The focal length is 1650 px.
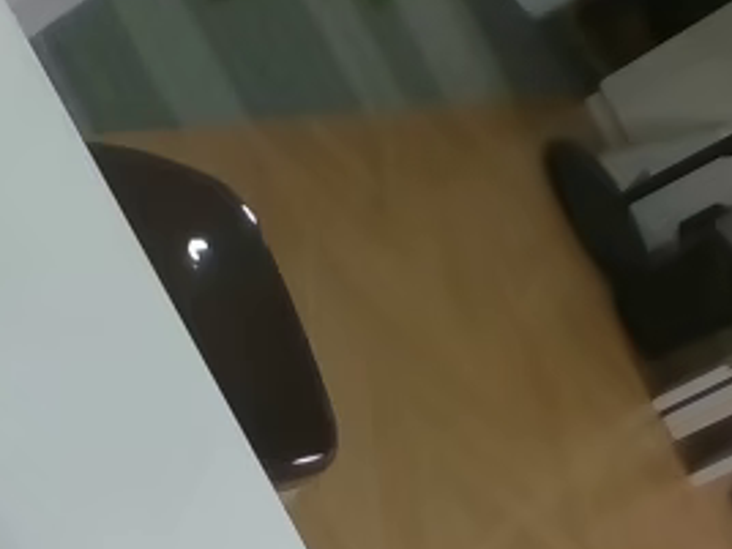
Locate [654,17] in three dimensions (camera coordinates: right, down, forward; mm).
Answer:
(786, -703, 4656)

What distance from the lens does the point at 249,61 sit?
9.194ft

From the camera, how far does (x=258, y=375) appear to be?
126.3 cm

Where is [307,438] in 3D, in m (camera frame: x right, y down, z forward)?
(-0.045, 0.127, 1.277)

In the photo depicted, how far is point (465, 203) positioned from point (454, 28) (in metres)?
0.58

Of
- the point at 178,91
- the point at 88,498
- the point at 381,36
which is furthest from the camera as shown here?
the point at 381,36

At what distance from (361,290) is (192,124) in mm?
407

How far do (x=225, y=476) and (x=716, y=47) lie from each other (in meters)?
4.09

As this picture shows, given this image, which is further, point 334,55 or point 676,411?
point 676,411

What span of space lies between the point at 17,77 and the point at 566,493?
245.4 cm

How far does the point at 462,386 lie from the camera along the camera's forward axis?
113.15 inches

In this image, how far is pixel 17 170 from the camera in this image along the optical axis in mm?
630

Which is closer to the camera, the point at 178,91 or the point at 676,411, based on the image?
the point at 178,91

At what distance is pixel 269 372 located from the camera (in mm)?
1278

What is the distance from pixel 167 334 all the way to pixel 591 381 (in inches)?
109.48

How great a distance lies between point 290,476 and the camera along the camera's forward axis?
4.101 ft

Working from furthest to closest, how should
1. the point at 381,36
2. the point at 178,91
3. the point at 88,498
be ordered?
the point at 381,36 > the point at 178,91 > the point at 88,498

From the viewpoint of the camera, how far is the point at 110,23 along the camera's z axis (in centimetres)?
249.7

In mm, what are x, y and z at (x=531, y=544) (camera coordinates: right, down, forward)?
(277, 456, 2803)

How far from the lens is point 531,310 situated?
330.5 centimetres

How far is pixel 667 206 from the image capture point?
4.50m

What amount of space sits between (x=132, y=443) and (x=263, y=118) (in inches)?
85.58

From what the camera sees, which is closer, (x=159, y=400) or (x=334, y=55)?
(x=159, y=400)
